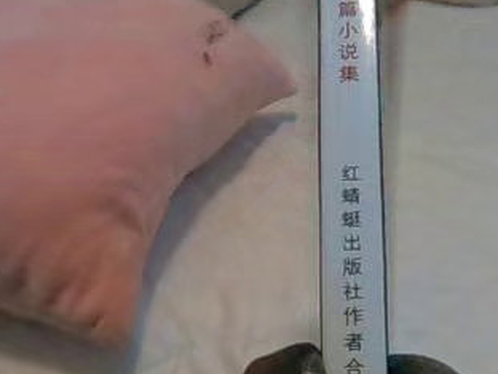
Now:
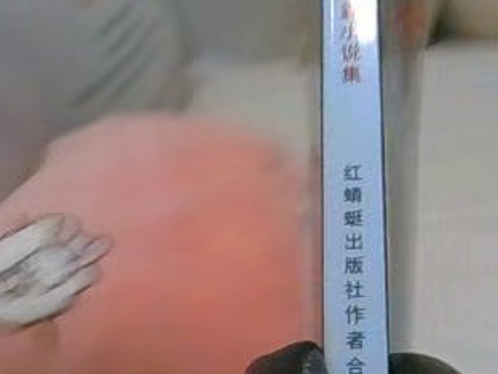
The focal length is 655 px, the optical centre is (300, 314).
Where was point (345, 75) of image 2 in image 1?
moved
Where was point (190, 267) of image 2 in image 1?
[14, 94]
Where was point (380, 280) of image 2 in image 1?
moved
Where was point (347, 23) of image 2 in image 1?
moved
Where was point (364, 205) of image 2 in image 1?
moved
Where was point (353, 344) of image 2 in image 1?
moved
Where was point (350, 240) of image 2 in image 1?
moved
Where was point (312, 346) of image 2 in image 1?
on the gripper
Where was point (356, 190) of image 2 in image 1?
moved
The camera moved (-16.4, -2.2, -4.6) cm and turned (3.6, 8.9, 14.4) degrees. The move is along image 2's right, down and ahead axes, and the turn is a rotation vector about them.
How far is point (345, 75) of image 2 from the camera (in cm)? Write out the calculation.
Match in image 1: it moved, so can't triangulate
Depth by eye ≈ 10.0 cm
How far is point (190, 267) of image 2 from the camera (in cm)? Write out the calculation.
Match in image 1: (14, 94)
Lens distortion: small
Corrected for the turn = (14, 94) rotated by (-3.6, -8.9, -14.4) degrees = (-156, 217)
Parallax in x = -156 − 190 = -346 px
Pixels from centre = -156 − 300 = -456 px
Depth = (focal length × move right − pixels from centre × move ahead) ÷ parallax = (655 × (-16.4) − (-456) × (-4.6)) ÷ (-346) = (-10742 − 2097.6) ÷ (-346) = -12839.6 ÷ (-346) = 37.1 cm
